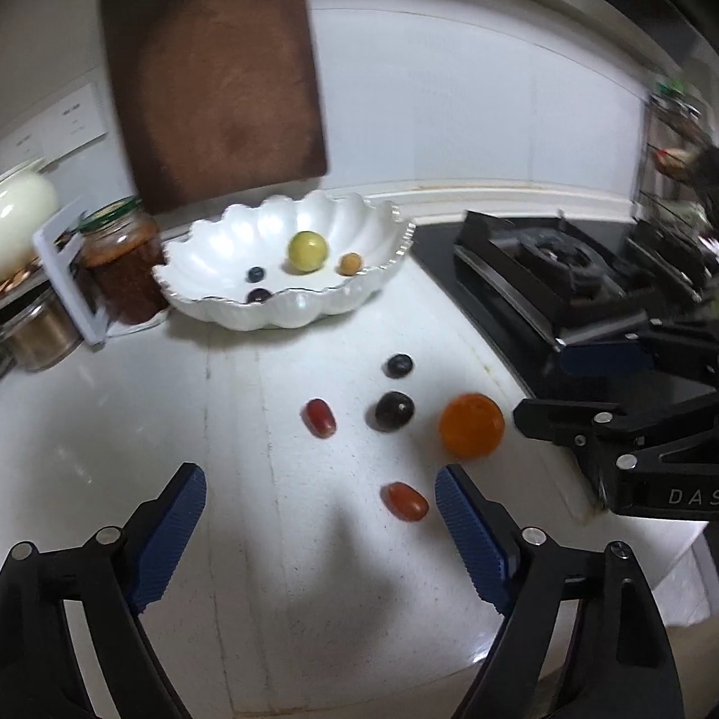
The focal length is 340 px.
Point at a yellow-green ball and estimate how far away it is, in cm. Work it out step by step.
Pixel: (307, 250)
Endpoints: (289, 242), (325, 260)
Size in pixels = √((325 - 289)² + (260 - 242)²) = 40 px
Real size ≈ 4.5 cm
Distance from the camera = focal length · real size / size in pixels = 340 · 4.5 / 40 = 38.2 cm
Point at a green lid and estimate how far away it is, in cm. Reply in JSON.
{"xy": [119, 208], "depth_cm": 29.1}
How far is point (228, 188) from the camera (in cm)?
39.9
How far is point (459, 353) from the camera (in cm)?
28.2
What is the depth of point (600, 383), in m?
0.223
